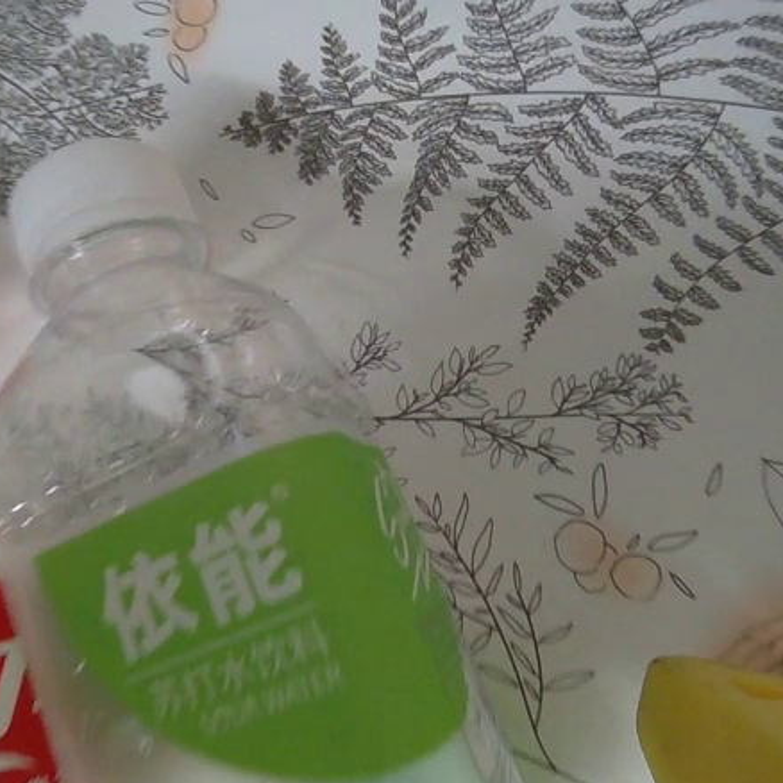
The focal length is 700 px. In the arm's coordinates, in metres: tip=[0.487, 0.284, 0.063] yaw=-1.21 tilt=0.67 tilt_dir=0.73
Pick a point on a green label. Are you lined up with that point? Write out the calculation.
Green label: pixel (260, 608)
Where the gripper would land if lowered straight down: (312, 694)
Offset right in the image ≈ -0.003 m
Offset up in the image ≈ 0.012 m
Image right, in the arm's axes = (cos(yaw), sin(yaw)) = (cos(-1.21), sin(-1.21)) = (0.353, -0.936)
Image up, in the arm's axes = (-sin(yaw), cos(yaw)) = (0.936, 0.353)
Move = offset right × image right + offset up × image up = -0.003 × (0.353, -0.936) + 0.012 × (0.936, 0.353) = (0.010, 0.007) m
Target = tip + move = (0.487, 0.284) + (0.010, 0.007) = (0.497, 0.291) m
Length of the move = √(0.010² + 0.007²) = 0.012 m
Lined up (within 0.02 m)? 0.012 < 0.02, so yes
